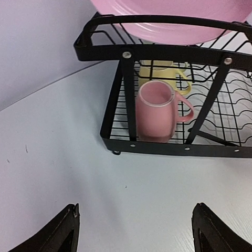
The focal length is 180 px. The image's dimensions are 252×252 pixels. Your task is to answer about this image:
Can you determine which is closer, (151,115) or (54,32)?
(151,115)

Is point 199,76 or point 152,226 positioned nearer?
point 152,226

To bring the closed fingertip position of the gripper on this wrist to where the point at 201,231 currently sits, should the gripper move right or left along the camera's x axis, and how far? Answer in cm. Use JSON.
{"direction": "right", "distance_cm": 3.4}

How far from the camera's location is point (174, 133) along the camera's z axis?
1.087 feet

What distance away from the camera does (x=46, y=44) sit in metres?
0.431

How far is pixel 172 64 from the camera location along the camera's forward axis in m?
0.313

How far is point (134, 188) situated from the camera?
32.4cm

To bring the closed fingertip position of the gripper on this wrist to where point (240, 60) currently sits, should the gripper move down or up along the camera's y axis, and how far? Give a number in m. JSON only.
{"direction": "up", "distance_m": 0.113}

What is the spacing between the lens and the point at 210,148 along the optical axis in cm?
28.4

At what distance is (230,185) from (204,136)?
11.7 centimetres

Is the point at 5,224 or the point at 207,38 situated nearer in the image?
the point at 207,38

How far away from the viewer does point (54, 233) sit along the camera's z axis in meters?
0.065

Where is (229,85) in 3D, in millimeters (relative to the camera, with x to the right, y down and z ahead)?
(273, -106, 411)

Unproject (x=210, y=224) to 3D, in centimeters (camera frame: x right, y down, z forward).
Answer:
(3.8, 4.6, 6.8)

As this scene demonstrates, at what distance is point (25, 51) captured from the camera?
1.359 feet

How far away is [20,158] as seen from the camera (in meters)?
0.382

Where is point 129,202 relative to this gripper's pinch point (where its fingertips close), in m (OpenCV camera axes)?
(0.000, 0.091, 0.217)

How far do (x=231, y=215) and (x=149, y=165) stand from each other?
0.195 meters

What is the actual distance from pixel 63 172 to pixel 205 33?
35.4 cm

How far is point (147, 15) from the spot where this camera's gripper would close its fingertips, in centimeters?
14.3

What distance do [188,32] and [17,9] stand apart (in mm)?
402

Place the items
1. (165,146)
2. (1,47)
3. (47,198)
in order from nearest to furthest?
(165,146), (47,198), (1,47)

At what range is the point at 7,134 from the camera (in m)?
0.427

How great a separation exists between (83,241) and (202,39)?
37.2 cm

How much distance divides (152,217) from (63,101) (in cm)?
35.6

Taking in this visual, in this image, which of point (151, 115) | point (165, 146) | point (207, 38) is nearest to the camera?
point (207, 38)

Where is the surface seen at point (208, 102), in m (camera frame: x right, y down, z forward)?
(0.096, -0.028, 0.193)
